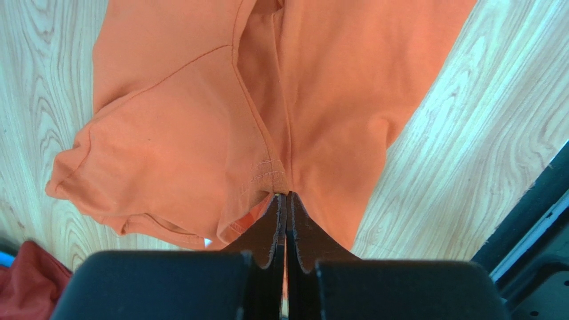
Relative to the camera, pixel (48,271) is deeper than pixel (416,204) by 105 mm.
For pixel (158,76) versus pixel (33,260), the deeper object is pixel (33,260).
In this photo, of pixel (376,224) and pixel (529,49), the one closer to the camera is pixel (529,49).
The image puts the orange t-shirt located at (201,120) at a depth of 217 mm.
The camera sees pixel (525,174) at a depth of 200 mm.
